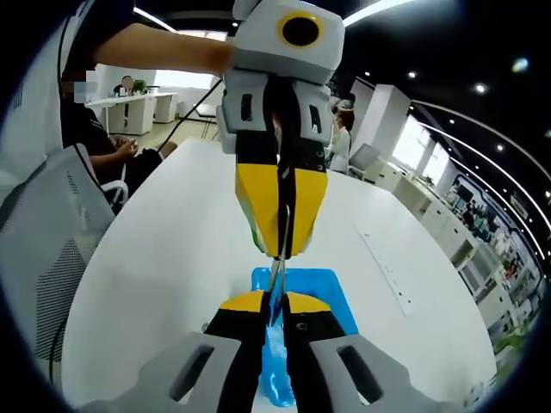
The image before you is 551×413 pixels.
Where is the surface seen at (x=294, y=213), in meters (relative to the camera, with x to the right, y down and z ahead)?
(0.009, 0.002, 0.092)

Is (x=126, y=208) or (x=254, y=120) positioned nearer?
(x=254, y=120)

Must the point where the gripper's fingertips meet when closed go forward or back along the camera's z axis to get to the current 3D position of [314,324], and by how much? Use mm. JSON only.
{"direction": "back", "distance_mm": 56}

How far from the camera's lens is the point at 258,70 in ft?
0.343

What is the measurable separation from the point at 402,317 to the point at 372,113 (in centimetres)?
461.2

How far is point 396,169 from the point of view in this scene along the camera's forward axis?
8.867 feet

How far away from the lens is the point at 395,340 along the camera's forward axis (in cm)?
21.0

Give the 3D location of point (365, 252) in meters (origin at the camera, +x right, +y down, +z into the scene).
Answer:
(0.217, 0.102, 0.400)

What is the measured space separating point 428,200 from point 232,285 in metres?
3.328

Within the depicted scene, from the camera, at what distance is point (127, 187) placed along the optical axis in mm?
575

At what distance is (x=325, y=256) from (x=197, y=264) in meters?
0.238

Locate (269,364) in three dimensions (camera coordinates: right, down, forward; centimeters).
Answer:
(-0.7, 16.5, 14.4)

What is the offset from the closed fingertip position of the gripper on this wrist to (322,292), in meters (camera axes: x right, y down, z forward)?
(0.065, 0.062, 0.125)

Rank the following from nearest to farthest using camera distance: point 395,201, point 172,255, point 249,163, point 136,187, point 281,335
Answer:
point 249,163 < point 281,335 < point 172,255 < point 136,187 < point 395,201

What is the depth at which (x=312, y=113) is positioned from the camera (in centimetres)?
11.1

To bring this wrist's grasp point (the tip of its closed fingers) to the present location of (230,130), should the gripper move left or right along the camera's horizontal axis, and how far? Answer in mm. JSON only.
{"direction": "left", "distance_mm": 30}

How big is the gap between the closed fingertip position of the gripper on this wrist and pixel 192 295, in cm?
14.6

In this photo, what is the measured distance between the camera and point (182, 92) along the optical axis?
129.09 inches

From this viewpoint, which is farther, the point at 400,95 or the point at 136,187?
the point at 400,95

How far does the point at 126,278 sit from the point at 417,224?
1105 millimetres

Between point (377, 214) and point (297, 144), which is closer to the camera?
point (297, 144)

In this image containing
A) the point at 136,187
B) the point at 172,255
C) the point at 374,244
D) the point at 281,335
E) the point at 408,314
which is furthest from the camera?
the point at 136,187

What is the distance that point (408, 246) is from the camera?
50.3cm

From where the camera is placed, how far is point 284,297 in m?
0.104

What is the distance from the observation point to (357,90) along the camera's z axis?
11.689 feet

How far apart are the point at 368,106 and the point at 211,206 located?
501.7 cm

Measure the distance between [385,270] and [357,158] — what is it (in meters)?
2.098
